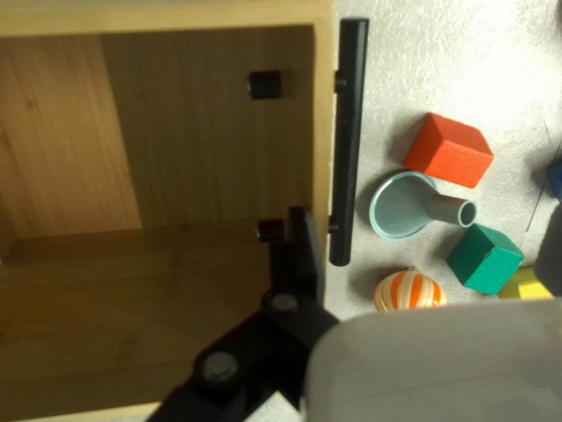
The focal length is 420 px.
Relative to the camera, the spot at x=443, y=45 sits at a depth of 26 cm.
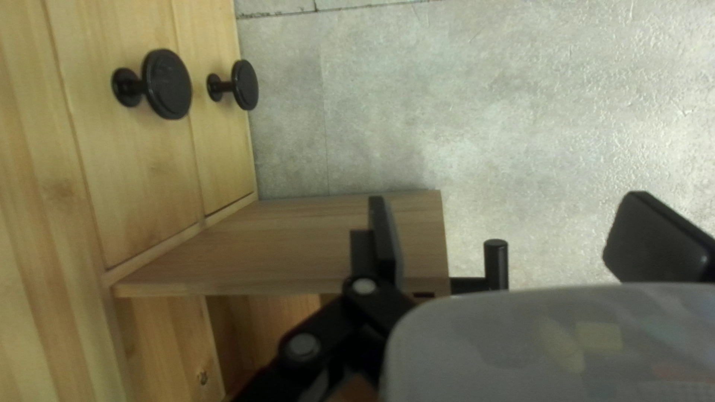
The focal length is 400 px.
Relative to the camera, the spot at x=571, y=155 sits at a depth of 27 cm.
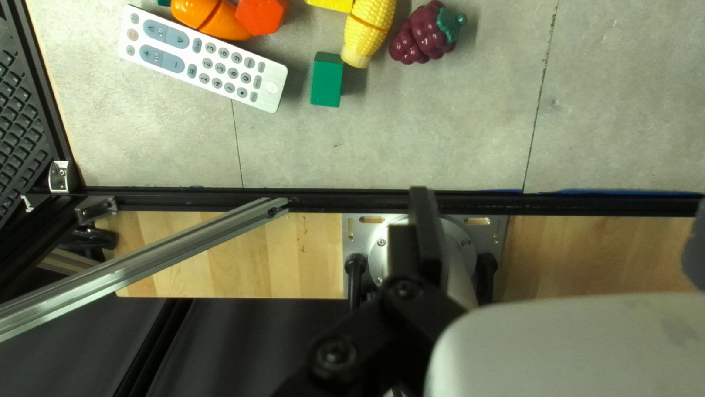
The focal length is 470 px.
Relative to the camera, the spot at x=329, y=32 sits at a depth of 43 cm.
